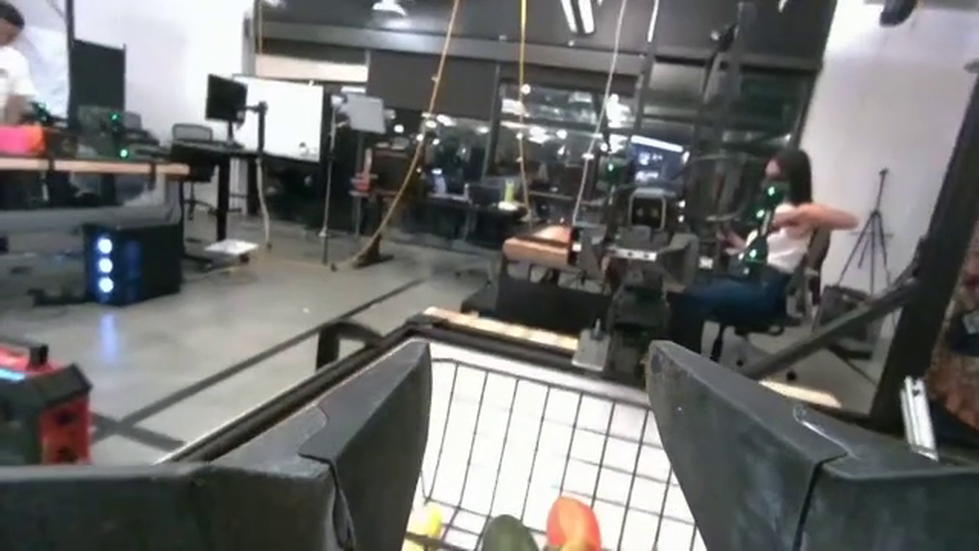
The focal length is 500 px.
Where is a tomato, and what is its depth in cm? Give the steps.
Location: (572, 522)
Opposite edges: (547, 520), (599, 526)
Span in pixels = sqrt((599 - 547)^2 + (526 - 520)^2) = 52 px
Real span ≈ 4.2 cm
Distance from the camera = focal length * real span / span in pixels = 500 * 4.2 / 52 = 40.4 cm
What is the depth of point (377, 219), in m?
4.717
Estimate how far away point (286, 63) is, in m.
4.895
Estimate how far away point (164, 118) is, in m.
4.561
